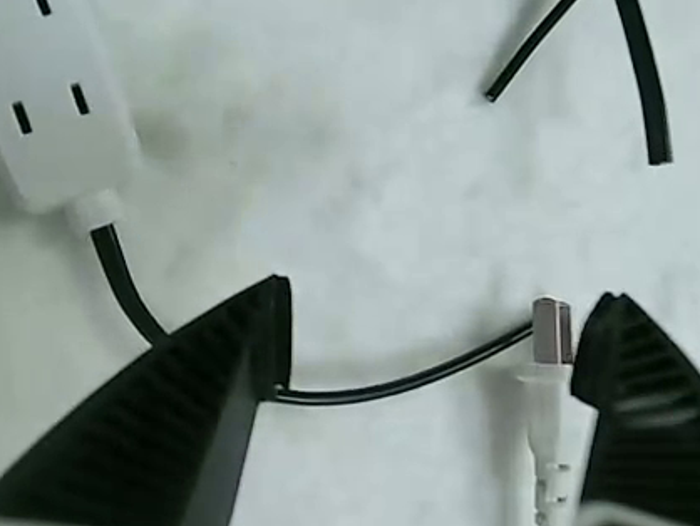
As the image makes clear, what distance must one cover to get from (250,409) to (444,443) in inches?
3.54

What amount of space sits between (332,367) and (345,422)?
14 millimetres

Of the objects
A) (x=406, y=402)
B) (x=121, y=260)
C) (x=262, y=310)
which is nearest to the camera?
(x=262, y=310)

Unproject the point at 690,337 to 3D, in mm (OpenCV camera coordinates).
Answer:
(93, 20, 216)

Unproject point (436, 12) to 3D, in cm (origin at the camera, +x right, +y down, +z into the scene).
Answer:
(2.3, -6.6, 19.7)

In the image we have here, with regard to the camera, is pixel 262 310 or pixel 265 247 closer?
pixel 262 310

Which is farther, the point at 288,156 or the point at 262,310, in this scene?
the point at 288,156

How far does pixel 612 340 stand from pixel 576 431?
0.283ft

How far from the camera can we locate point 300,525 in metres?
0.186

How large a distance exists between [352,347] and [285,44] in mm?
77

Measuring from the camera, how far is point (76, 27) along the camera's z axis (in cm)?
15.3

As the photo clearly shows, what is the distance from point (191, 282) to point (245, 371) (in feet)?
0.236

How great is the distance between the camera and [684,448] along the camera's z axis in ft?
0.318

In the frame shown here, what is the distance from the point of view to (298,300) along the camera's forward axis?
187mm

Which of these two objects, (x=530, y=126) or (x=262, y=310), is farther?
(x=530, y=126)

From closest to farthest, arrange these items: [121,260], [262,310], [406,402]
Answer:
[262,310]
[121,260]
[406,402]

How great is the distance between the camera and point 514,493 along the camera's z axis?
0.659ft

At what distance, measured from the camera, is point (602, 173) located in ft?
0.687

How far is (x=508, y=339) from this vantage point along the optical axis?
0.653 feet

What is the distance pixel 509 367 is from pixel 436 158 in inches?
2.25

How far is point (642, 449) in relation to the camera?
0.318 ft

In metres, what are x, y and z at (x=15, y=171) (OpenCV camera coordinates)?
(-0.068, -0.018, 0.151)

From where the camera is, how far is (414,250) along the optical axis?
195 mm
